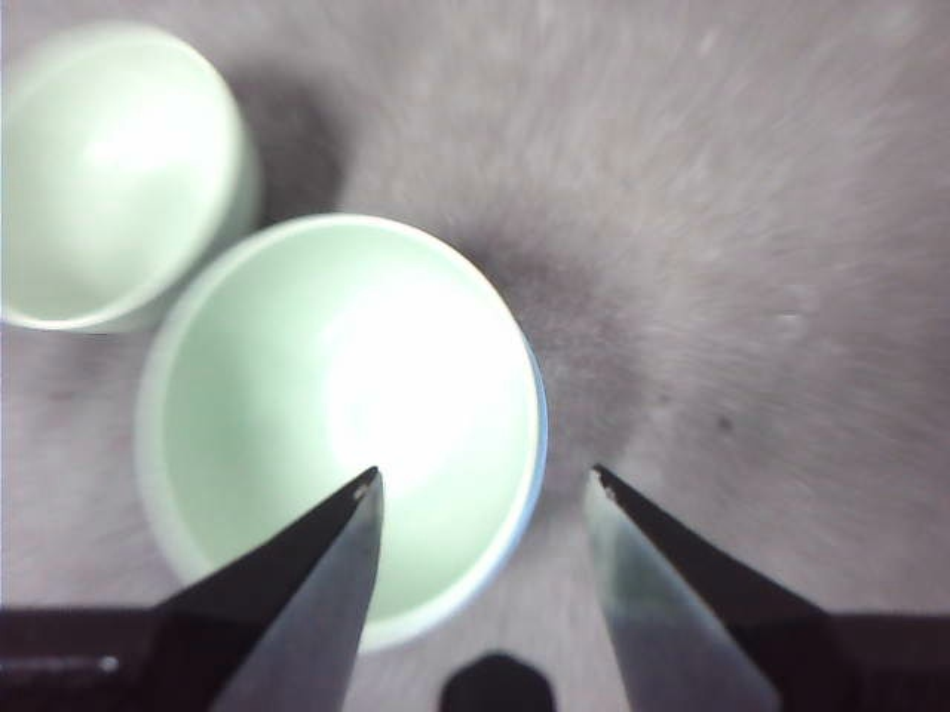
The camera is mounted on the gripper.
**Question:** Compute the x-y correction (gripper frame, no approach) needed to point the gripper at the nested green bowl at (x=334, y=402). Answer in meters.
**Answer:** Go 0.061 m to the left and 0.044 m down.

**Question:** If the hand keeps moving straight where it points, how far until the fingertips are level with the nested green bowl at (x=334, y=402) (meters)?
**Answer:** 0.130 m in the pointing direction.

